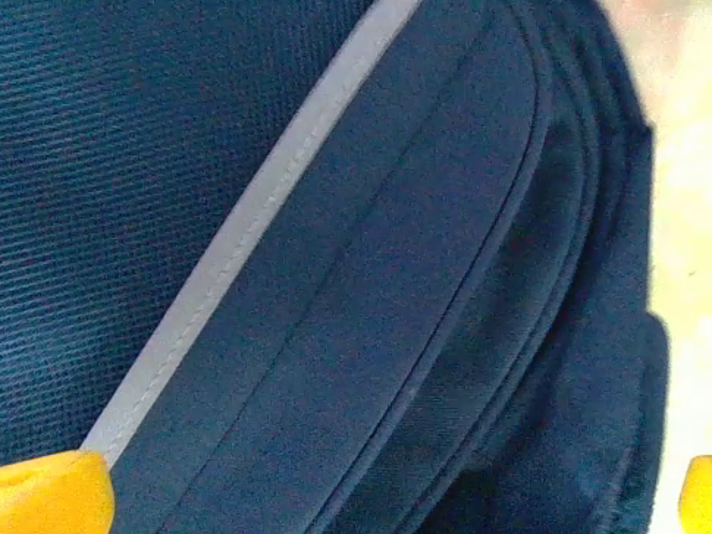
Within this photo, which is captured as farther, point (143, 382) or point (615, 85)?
point (615, 85)

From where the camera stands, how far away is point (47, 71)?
5.81 inches

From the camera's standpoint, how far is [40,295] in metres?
0.146

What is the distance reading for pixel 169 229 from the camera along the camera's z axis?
14.9 cm

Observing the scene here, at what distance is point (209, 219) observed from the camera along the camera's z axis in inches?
5.88

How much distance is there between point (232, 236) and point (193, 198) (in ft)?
0.045

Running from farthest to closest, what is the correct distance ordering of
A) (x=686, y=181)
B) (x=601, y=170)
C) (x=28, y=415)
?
1. (x=686, y=181)
2. (x=601, y=170)
3. (x=28, y=415)

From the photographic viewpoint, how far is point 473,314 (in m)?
0.161

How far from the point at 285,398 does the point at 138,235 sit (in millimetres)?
56

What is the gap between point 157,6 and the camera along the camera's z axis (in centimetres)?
15.0

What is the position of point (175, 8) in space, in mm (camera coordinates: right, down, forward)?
(-46, -67, 150)

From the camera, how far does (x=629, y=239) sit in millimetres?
162

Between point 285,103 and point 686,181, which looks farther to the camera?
point 686,181

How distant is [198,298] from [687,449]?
198 mm

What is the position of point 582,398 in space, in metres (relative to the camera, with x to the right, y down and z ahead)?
(0.065, 0.038, 0.161)

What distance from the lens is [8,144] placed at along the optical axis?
0.146 m

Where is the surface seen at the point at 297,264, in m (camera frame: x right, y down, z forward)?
(-0.015, -0.001, 0.151)

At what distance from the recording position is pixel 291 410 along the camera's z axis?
0.152 metres

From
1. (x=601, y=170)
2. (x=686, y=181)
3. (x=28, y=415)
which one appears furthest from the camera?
(x=686, y=181)

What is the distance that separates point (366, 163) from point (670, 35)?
6.35 inches

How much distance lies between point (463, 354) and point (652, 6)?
0.565ft
